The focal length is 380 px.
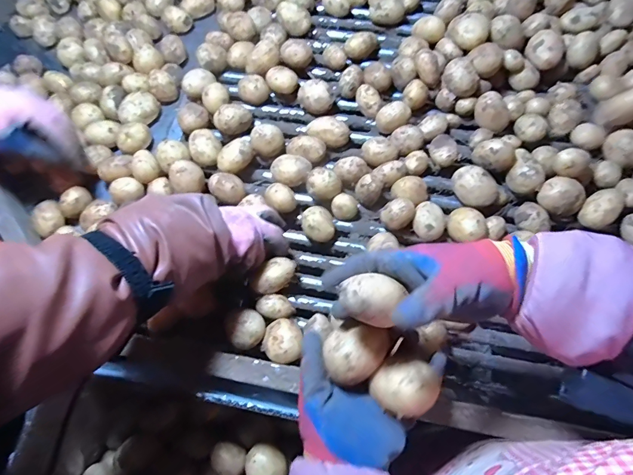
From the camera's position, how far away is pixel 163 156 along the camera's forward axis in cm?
57.0

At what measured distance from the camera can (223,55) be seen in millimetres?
644

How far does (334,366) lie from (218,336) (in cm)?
19.0

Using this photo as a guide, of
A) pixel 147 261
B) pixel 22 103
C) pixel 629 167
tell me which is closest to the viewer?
pixel 147 261

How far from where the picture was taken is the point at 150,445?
0.525 meters

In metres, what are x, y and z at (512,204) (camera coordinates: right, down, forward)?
(0.289, -0.049, 0.557)

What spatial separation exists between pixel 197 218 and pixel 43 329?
0.171 m

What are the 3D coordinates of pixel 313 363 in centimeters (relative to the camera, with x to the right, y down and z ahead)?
(-0.2, 11.7, 35.1)

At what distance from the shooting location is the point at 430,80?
0.589 metres

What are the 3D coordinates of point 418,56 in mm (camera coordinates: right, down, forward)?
(158, -278, 582)

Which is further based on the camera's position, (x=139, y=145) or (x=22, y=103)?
(x=139, y=145)

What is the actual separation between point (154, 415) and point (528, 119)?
0.690 meters

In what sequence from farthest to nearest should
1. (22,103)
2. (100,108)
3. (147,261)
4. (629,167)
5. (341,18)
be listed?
(341,18) > (100,108) > (629,167) > (22,103) > (147,261)

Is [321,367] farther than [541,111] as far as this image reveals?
No

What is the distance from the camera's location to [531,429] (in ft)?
1.312

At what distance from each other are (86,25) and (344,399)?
0.776m

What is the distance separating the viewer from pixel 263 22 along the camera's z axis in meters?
0.678

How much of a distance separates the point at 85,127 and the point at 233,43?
283 millimetres

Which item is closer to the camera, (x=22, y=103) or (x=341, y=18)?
(x=22, y=103)

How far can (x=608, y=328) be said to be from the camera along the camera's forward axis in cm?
26.5

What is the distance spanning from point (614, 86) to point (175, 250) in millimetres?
668

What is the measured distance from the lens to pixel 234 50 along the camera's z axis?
0.643m

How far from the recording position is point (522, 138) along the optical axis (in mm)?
574
